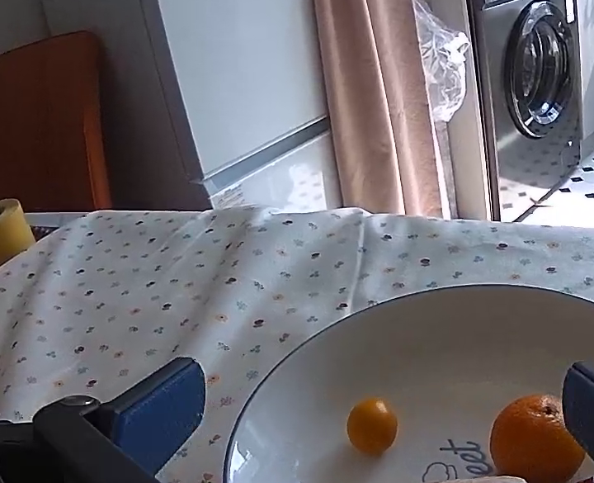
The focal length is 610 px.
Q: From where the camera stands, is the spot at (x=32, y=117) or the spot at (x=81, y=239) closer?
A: The spot at (x=81, y=239)
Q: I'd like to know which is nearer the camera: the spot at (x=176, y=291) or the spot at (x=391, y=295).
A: The spot at (x=391, y=295)
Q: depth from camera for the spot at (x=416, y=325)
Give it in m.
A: 0.317 m
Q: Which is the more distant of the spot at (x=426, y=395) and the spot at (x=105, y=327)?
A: The spot at (x=105, y=327)
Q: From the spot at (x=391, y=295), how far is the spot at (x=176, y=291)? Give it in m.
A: 0.166 m
